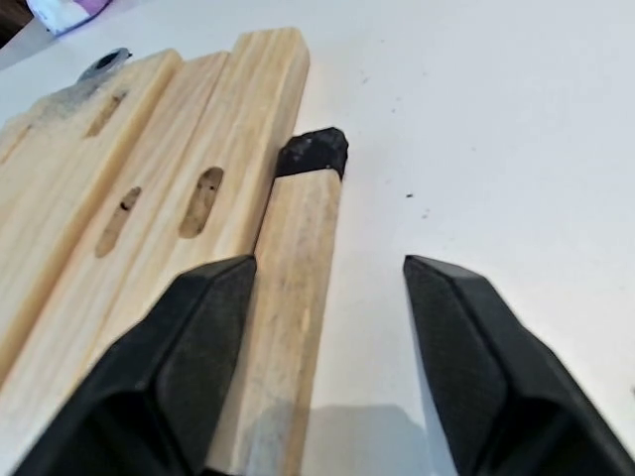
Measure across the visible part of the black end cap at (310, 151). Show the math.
Real size ≈ 2.8 cm
Opposite edges: (281, 150), (346, 153)
Size in the image = √((346 - 281)² + (153 - 150)²) = 65 px
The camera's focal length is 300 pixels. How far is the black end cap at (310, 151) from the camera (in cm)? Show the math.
Depth = focal length × real size / size in the image = 300 × 2.8 / 65 = 12.9 cm
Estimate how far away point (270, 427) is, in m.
0.08
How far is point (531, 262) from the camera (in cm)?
8.7
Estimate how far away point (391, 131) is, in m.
0.13
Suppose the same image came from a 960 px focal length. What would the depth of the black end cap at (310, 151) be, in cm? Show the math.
Depth = focal length × real size / size in the image = 960 × 2.8 / 65 = 41.4 cm
